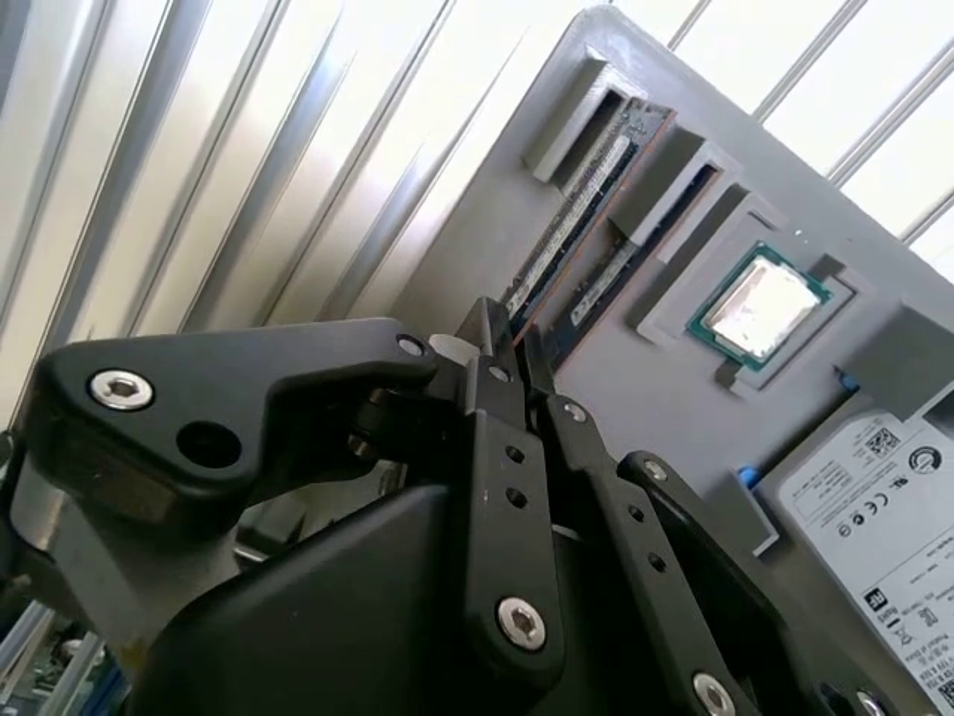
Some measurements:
A grasp on the square CPU chip near x=766, y=297 requires a jaw opening of about 36 millimeters.
From where the picture was taken, the square CPU chip near x=766, y=297 is about 200 millimeters away.
